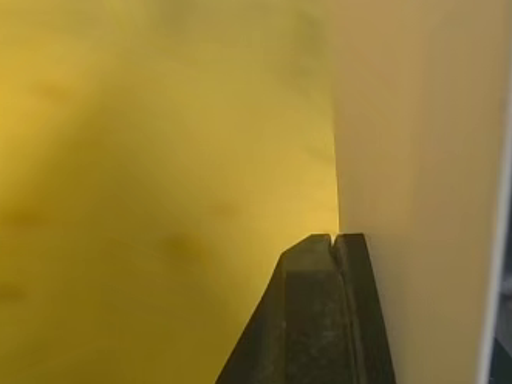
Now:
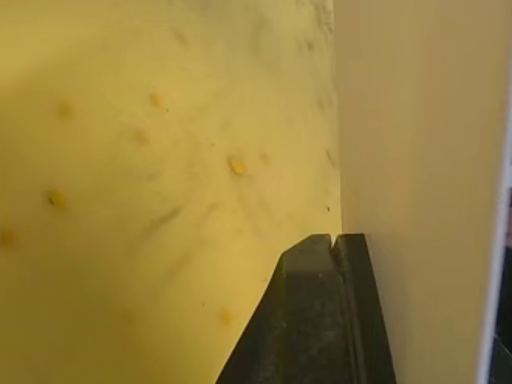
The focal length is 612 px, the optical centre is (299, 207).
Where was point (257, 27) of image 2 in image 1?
[183, 22]
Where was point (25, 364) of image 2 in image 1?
out of view
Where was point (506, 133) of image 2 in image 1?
on the gripper
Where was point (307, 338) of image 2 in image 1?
on the gripper
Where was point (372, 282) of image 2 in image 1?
on the gripper
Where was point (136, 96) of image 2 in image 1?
out of view
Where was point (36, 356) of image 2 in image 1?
out of view
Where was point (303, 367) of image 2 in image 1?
on the gripper
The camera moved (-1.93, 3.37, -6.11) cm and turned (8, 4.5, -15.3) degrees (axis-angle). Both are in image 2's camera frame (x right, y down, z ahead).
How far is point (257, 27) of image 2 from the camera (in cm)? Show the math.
Same point in image 1: (183, 22)
Lens distortion: small
Corrected for the turn = (183, 22) rotated by (-8, -4.5, 15.3) degrees = (179, 80)
Shift in x = 179 - 257 = -78 px
Pixels from centre = 179 - 299 = -120 px
Depth = (focal length * move right - pixels from centre * move ahead) / shift = (612 * (-1.93) - (-120) * (-6.11)) / (-78) = (-1181.16 - 733.2) / (-78) = -1914.36 / (-78) = 24.5 cm
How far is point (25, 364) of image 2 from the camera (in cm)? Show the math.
Same point in image 1: out of view, so can't triangulate
Estimated depth: about 10.7 cm
